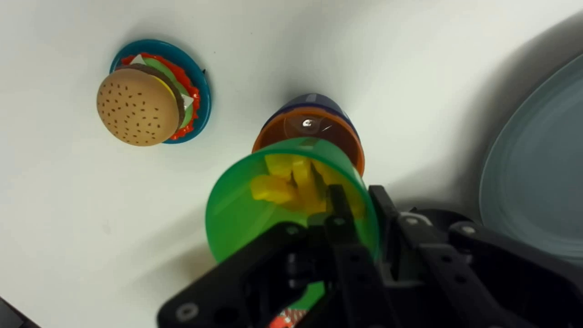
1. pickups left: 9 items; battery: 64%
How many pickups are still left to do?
9 items
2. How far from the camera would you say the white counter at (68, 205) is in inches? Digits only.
16
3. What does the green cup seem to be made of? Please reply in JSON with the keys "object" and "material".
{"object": "green cup", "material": "plastic"}
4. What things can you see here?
I can see a burger on a small blue dish, a green cup with yellow pieces inside, an orange-lined cup, part of a large greyish plate and a black gripper on a white surface.
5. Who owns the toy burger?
The photo can't tell me who owns it.
